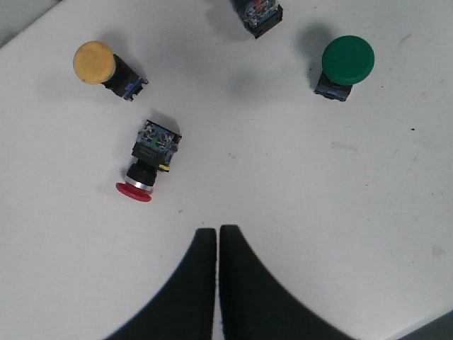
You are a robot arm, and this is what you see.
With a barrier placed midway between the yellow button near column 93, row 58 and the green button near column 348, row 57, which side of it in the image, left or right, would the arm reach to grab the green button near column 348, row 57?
Right
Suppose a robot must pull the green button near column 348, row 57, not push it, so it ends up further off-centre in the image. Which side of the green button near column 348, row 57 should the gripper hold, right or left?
Right
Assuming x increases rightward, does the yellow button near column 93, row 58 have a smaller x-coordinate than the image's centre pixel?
Yes
